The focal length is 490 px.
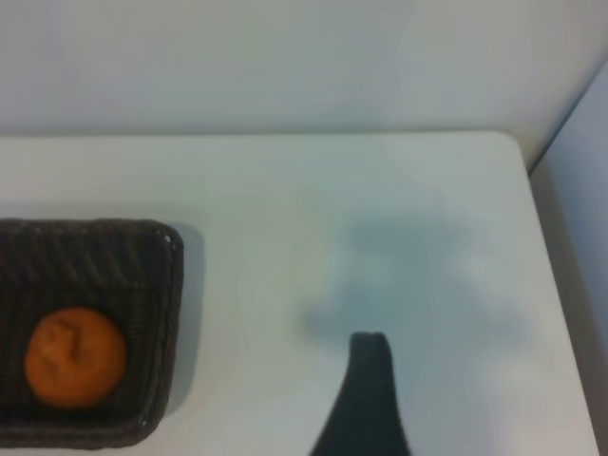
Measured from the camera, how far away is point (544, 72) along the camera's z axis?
554mm

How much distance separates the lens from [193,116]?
58.8cm

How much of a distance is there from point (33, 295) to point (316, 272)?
11.48 inches

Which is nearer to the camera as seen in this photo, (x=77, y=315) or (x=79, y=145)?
(x=77, y=315)

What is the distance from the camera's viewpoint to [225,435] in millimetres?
447

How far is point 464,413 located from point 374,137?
0.33m

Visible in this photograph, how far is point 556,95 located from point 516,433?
385 millimetres

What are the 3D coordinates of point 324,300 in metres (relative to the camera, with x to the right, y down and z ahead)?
(0.018, 0.087, 0.510)

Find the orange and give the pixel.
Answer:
(73,356)

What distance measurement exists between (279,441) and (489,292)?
10.24 inches

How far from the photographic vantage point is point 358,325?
1.631 feet

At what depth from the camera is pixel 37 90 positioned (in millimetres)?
548

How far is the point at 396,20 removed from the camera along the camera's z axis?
486 mm

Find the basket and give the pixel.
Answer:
(174, 285)

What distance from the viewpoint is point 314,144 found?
61.1 cm

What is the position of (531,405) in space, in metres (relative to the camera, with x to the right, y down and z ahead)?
(0.209, 0.175, 0.459)

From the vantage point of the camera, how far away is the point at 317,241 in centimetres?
54.3
